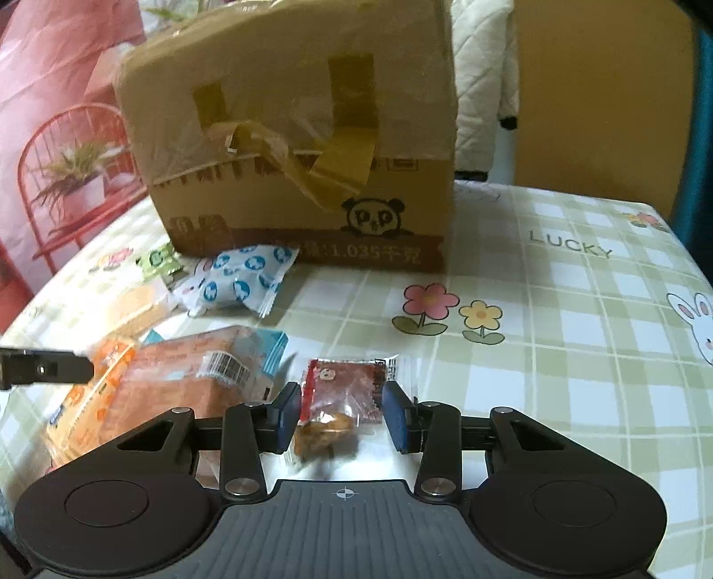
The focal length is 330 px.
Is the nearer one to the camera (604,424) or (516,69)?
(604,424)

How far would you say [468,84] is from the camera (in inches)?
23.06

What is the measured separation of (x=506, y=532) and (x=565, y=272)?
0.274m

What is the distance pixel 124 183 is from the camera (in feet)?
2.739

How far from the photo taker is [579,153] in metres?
0.425

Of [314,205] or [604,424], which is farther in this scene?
[314,205]

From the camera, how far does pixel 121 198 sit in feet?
2.785

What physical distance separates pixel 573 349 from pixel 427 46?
217 millimetres

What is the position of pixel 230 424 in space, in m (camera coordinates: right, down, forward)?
(-0.031, 0.031, 0.083)

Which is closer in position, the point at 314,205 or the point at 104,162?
the point at 314,205

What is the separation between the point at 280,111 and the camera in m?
0.201

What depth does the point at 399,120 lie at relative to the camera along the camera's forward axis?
18.6 cm

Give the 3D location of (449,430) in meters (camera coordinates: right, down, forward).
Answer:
(0.027, 0.031, 0.079)

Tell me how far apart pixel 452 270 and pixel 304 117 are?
169 mm

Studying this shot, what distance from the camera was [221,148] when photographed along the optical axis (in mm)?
235

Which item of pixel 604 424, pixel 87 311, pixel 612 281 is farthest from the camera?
pixel 87 311

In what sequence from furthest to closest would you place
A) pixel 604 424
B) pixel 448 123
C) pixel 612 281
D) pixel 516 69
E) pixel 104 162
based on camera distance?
pixel 104 162 → pixel 516 69 → pixel 612 281 → pixel 448 123 → pixel 604 424

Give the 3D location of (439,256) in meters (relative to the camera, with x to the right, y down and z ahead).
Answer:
(0.074, -0.042, 0.252)

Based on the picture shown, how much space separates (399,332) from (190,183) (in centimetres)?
22.9

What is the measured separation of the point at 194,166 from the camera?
0.837 ft

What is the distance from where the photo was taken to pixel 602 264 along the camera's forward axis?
24.6cm

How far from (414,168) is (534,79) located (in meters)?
0.457

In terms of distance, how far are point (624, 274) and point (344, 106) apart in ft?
0.943
